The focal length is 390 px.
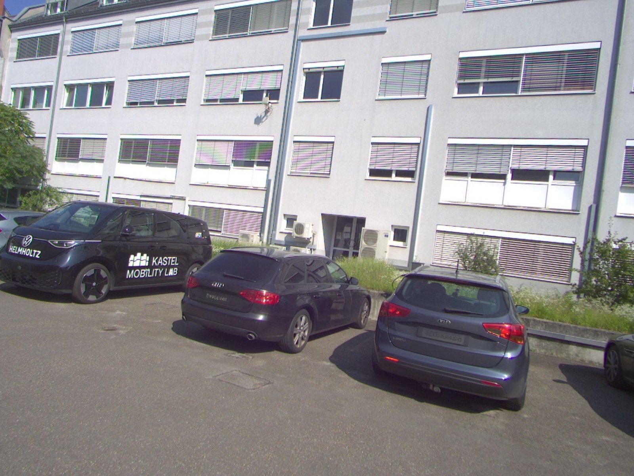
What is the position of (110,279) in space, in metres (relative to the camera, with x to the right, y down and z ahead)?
(-3.95, 0.76, 7.35)

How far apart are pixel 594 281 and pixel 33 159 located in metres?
25.4

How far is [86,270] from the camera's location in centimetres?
680

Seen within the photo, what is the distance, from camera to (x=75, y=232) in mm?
6934

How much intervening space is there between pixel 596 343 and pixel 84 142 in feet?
80.7

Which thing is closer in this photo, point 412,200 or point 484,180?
point 412,200

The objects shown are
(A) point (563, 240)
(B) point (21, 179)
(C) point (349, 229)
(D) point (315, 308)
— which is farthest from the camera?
(B) point (21, 179)

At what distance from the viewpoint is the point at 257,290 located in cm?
511

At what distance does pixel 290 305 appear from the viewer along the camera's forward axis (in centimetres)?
536

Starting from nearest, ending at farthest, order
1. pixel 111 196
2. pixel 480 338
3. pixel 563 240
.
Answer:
pixel 480 338 → pixel 563 240 → pixel 111 196

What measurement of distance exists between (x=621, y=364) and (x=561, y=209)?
8335 millimetres

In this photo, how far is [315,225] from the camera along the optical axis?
53.0 ft

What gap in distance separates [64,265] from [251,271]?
3588 mm

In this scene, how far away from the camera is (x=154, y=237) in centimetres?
848

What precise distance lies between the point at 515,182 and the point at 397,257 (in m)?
4.69

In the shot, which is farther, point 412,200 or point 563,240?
point 412,200

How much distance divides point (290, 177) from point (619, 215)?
37.7 ft

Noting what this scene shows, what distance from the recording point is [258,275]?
536 centimetres

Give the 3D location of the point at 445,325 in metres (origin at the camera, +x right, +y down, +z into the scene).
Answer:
(1.36, 0.90, 4.16)

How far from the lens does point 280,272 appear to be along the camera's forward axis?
5528 mm

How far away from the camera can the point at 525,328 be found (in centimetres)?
412

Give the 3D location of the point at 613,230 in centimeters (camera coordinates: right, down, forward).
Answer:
(918, -21, 1239)

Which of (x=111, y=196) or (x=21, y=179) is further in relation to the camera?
(x=21, y=179)
